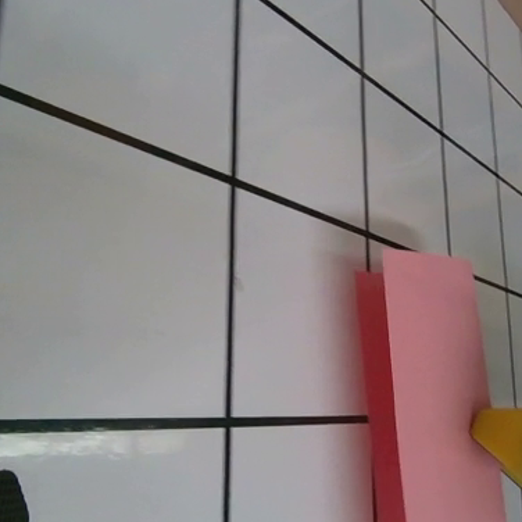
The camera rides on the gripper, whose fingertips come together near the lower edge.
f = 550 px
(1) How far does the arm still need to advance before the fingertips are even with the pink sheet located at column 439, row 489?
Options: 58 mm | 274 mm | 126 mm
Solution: 126 mm
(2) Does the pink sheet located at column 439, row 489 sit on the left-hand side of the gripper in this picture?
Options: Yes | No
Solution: No
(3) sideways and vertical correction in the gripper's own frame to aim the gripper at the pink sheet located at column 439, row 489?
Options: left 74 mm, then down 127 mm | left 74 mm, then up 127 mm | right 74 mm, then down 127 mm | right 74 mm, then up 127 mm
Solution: right 74 mm, then down 127 mm
